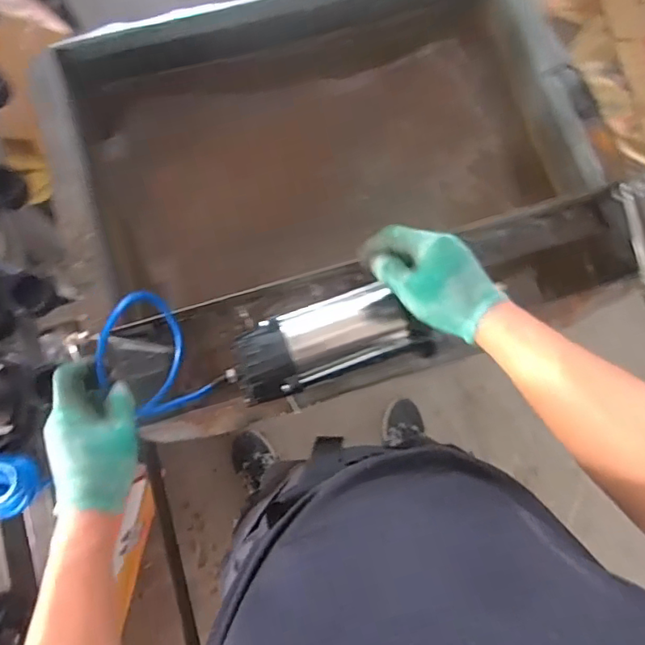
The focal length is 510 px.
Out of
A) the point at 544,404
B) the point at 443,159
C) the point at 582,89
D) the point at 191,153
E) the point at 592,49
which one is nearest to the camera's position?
the point at 544,404

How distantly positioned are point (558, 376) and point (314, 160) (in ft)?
1.803

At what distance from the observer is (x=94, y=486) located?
43.2 cm

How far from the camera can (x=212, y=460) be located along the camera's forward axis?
1.366m

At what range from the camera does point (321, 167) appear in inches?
32.45

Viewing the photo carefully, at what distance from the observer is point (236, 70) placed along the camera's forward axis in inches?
29.86

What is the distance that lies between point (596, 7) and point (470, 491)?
61.33 inches

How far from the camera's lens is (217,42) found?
2.418 feet

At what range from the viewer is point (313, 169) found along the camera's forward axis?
2.711 feet

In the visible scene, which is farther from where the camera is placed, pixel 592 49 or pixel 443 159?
pixel 592 49

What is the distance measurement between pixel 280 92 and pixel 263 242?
0.782ft

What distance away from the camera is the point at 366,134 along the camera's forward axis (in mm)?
810

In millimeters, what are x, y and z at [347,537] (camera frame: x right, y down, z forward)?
(18, 160, 386)

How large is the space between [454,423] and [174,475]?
2.432 feet

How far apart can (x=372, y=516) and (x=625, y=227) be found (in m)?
0.532

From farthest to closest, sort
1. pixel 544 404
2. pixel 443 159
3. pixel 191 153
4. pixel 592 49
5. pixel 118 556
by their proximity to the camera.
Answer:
pixel 592 49
pixel 118 556
pixel 443 159
pixel 191 153
pixel 544 404

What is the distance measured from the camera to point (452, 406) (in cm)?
134.9

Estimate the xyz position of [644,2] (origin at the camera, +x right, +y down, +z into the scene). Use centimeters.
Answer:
(96.7, -96.6, 153.0)

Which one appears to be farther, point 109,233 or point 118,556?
point 118,556

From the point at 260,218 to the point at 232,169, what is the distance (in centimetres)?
9.2

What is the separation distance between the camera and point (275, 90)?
0.776 m

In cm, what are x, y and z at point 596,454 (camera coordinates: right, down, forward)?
(21.1, 10.2, 40.5)

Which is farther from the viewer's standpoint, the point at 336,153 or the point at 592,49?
the point at 592,49
